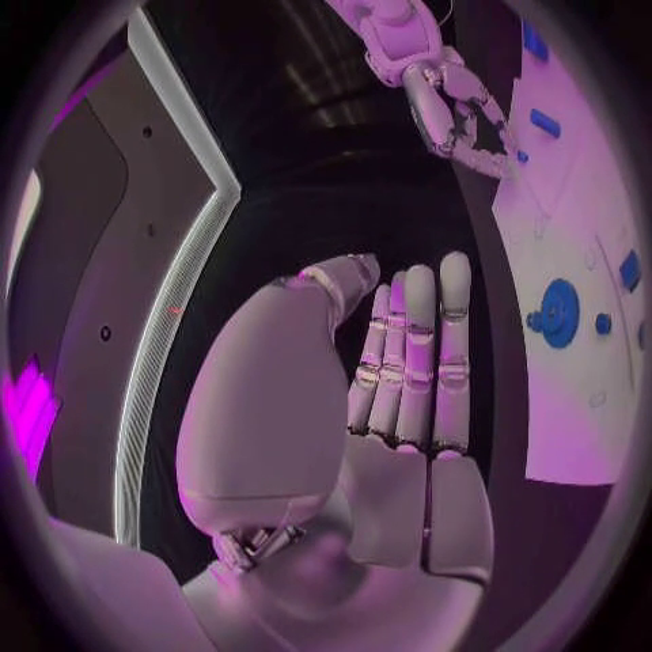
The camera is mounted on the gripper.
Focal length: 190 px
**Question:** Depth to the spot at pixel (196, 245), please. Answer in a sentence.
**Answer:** The range from the camera to the spot at pixel (196, 245) is 1.38 m.

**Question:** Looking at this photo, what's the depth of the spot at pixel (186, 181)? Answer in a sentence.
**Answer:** The distance between the lens and the spot at pixel (186, 181) is 1.18 m.

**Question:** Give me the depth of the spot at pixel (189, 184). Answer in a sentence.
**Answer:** The photo places the spot at pixel (189, 184) at a depth of 1.22 m.

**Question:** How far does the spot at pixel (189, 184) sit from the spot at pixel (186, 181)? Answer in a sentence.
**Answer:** The distance separating the spot at pixel (186, 181) and the spot at pixel (189, 184) is roughly 0.04 m.

